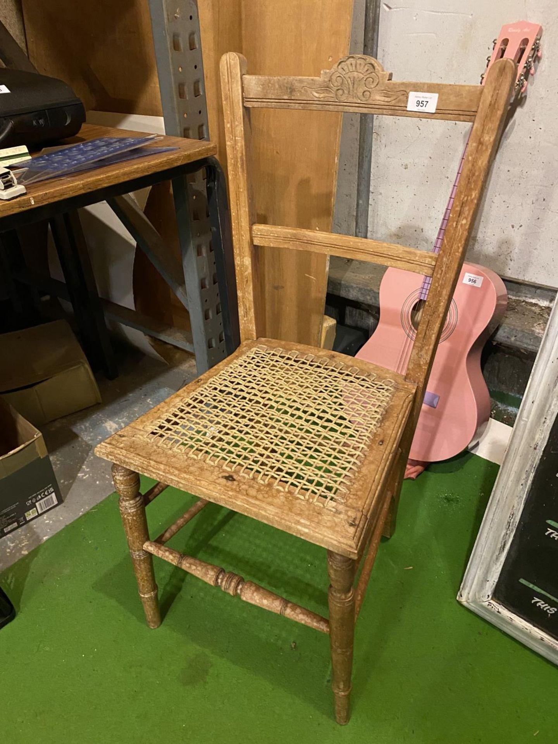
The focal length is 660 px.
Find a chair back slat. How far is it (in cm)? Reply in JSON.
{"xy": [344, 247], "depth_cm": 97.2}
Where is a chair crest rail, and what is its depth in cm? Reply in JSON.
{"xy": [359, 92], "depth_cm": 86.9}
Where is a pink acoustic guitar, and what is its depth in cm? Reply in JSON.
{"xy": [464, 315], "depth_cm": 125.0}
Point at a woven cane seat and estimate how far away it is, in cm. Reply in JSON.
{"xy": [274, 434], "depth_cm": 91.5}
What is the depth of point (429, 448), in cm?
133.4
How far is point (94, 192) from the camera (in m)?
0.928
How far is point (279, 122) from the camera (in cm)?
125.4
